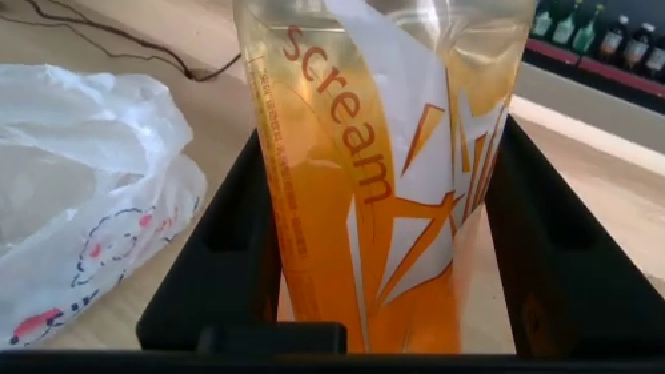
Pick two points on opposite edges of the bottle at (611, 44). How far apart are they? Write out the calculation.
True size ≈ 17.7 cm
Edges: (603, 61), (625, 17)
Apparent size = √((625 − 603)² + (61 − 17)²) = 49 px
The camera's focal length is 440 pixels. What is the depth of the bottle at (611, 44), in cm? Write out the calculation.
Depth = focal length × true size / apparent size = 440 × 17.7 / 49 = 158.9 cm
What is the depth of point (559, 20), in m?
1.694
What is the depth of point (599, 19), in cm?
166.4
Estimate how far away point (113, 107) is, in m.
0.359
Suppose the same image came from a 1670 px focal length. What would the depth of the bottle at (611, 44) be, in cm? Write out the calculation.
Depth = focal length × true size / apparent size = 1670 × 17.7 / 49 = 603.2 cm
